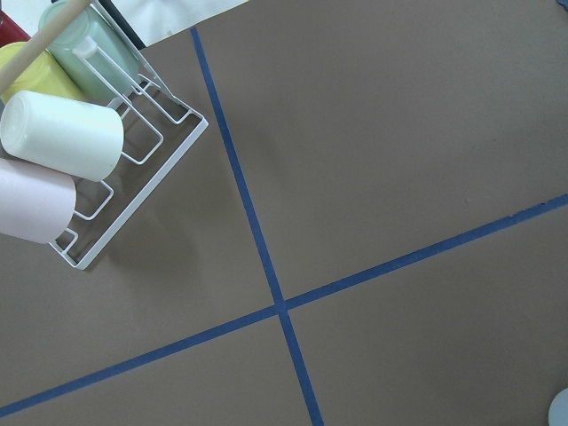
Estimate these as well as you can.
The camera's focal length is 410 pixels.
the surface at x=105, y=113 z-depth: 39.8 centimetres
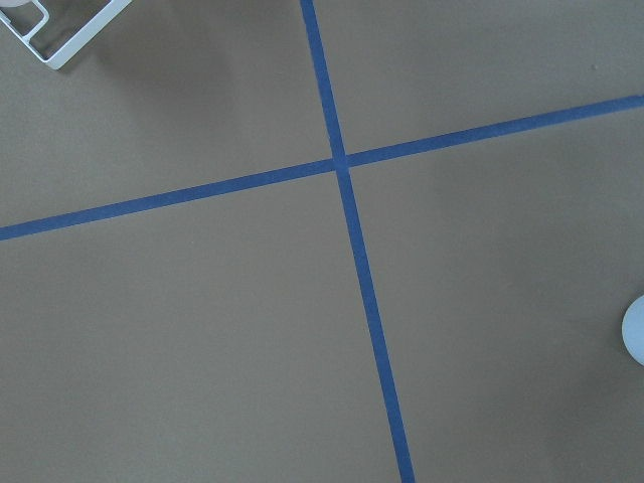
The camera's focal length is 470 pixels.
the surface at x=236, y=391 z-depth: 35.4 centimetres
